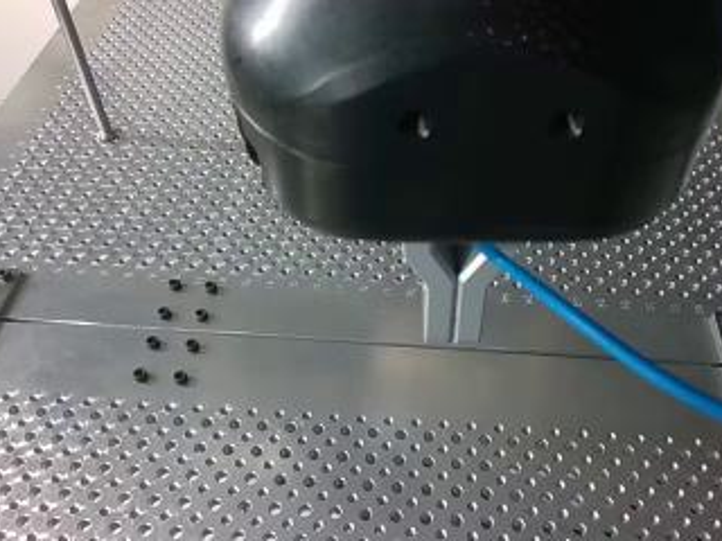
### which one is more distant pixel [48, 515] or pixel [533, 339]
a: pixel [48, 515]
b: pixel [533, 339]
b

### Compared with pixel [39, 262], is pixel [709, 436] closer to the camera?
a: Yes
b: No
a

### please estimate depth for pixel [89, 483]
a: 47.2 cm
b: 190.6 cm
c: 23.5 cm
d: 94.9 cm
a

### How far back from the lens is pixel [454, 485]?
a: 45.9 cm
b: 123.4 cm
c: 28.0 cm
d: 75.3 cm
a

